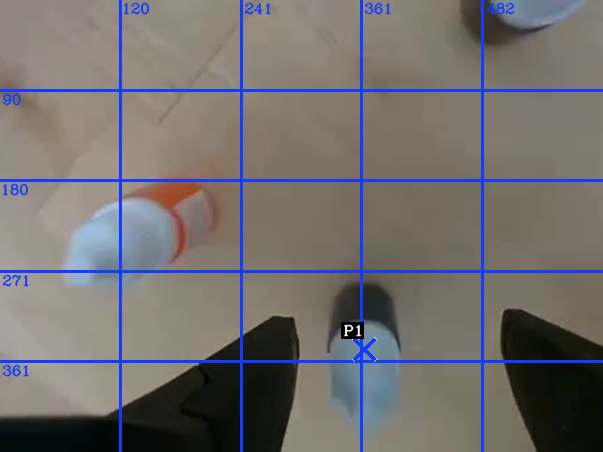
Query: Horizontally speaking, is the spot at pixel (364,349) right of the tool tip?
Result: No
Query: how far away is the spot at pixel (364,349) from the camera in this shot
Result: 11.3 cm
